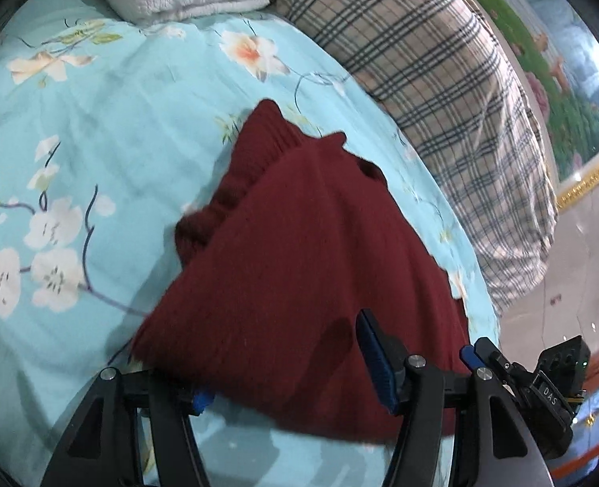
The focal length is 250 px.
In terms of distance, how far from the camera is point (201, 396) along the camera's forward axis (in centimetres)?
6.8

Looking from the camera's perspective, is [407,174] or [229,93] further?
[407,174]

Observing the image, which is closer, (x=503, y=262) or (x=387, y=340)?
(x=387, y=340)

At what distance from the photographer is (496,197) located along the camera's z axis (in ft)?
1.519

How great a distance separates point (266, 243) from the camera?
0.109 m

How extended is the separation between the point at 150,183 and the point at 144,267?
0.044 m

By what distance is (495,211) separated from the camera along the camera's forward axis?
0.486 meters

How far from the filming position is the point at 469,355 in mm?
183

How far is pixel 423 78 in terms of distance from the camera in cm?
33.5

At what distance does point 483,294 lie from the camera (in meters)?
0.576

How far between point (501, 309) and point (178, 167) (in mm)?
1035

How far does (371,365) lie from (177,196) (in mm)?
120

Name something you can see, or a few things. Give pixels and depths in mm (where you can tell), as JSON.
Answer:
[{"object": "plaid quilt", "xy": [440, 81], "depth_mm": 327}, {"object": "floral light-blue bedsheet", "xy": [82, 121]}]

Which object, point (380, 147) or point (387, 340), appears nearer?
point (387, 340)

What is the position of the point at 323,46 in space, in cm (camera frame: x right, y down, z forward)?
(4.4, -36.1, 34.3)

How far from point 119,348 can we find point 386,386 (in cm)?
9.9

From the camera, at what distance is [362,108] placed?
14.47 inches

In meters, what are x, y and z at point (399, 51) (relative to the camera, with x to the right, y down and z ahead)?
(0.178, -0.342, 0.312)
